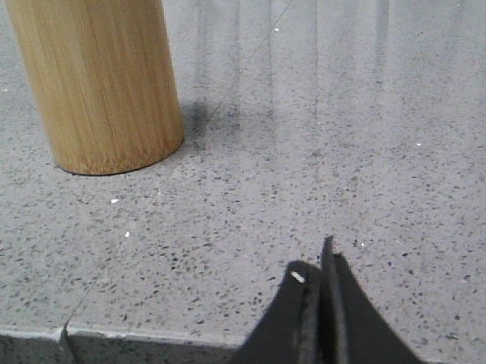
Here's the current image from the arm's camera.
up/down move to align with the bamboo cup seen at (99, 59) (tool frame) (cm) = 3.4 up
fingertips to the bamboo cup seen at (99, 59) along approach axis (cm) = 15.7
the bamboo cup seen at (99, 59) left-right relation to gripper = left
